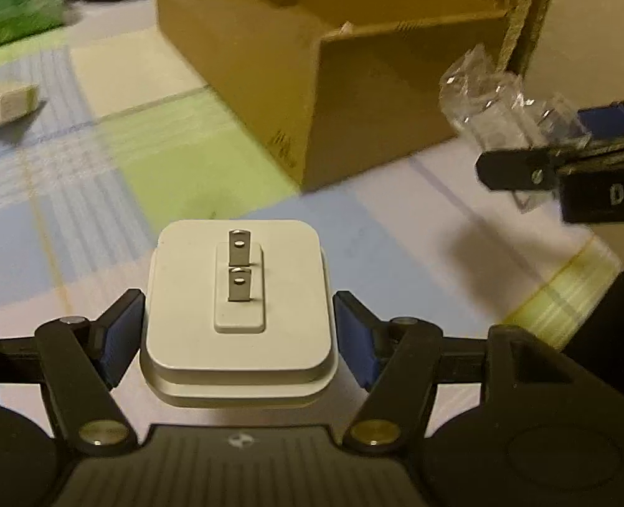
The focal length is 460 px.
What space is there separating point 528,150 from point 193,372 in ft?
0.512

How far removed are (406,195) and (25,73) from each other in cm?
42.8

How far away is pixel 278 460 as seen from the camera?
6.0 cm

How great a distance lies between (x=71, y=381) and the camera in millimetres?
73

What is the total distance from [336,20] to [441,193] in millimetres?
310

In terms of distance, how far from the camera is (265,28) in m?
0.299

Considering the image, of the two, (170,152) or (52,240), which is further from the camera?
(170,152)

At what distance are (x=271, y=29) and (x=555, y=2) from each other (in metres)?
0.692

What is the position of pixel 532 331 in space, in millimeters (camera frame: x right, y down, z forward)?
(155, 58, 298)

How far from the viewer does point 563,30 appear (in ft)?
2.299

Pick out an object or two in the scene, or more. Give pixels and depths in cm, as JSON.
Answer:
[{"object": "white plug adapter", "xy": [237, 289], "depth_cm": 13.5}, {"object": "tabletop", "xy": [13, 227], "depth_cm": 29.5}]

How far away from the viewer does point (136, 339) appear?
0.126m

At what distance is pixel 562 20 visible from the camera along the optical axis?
693mm

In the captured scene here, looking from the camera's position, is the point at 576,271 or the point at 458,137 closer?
the point at 576,271

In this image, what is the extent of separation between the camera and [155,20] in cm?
52.8

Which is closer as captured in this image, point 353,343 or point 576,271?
point 353,343

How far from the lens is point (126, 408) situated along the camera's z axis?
0.753ft

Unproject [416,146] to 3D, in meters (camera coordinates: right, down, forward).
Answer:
(0.094, -0.092, 0.399)
